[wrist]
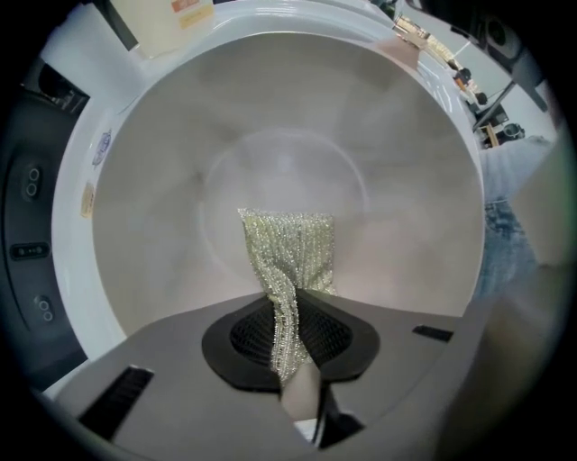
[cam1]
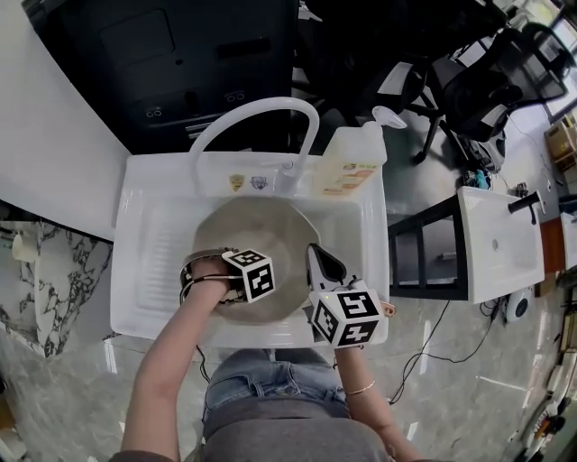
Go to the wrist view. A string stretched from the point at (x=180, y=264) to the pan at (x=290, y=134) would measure 19.5 cm.
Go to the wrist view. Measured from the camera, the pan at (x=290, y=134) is 14.1 cm away.
